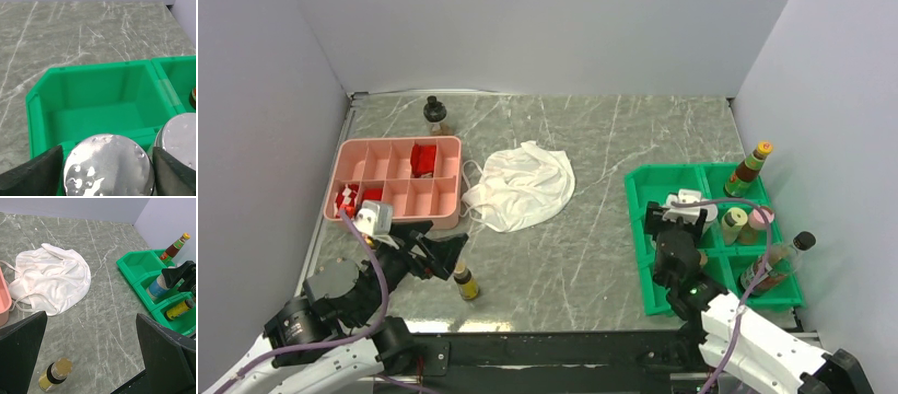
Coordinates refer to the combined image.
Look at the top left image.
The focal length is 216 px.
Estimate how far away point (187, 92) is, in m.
0.381
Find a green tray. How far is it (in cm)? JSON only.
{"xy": [99, 112], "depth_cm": 34.1}
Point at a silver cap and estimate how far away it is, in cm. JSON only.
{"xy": [108, 178], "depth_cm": 11.9}
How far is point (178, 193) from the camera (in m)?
0.090
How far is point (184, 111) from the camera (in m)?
0.262
